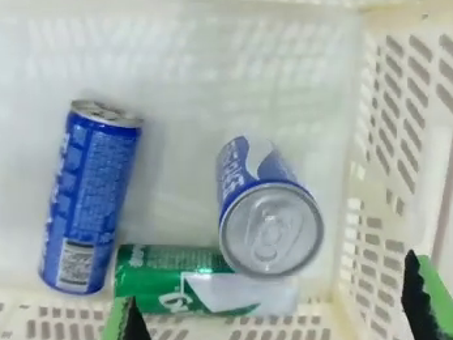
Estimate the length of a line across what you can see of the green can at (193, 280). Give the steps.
True size ~ 13.0 cm
Edges: (115, 277), (297, 285)
Size in the image = sqrt((297 - 115)**2 + (285 - 277)**2) = 182 px
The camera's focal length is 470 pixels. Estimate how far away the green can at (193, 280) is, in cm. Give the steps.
Depth = focal length * true size / size in the image = 470 * 13.0 / 182 = 33.6 cm
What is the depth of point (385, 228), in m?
0.281
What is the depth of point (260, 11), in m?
0.320
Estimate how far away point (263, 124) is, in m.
0.344
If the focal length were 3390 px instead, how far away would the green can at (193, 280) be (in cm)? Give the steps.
Depth = focal length * true size / size in the image = 3390 * 13.0 / 182 = 242.1 cm
